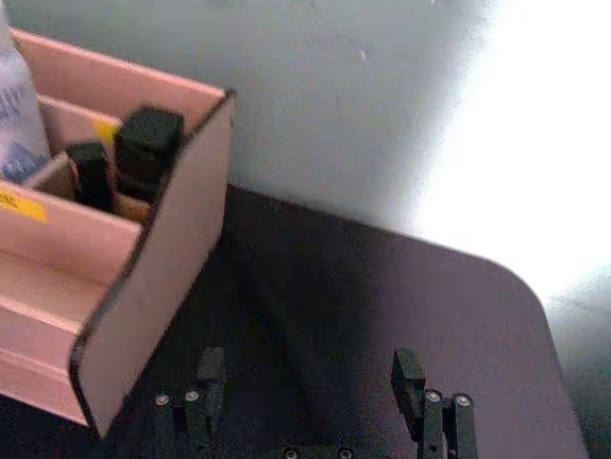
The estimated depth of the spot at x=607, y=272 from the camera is 431mm.
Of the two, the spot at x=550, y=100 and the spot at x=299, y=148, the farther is the spot at x=299, y=148.
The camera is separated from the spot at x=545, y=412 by 314mm.
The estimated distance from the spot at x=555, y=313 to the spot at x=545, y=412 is 202mm.
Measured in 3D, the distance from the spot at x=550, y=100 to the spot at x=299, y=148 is 213mm.
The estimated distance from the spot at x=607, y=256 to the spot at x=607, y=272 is 23mm.
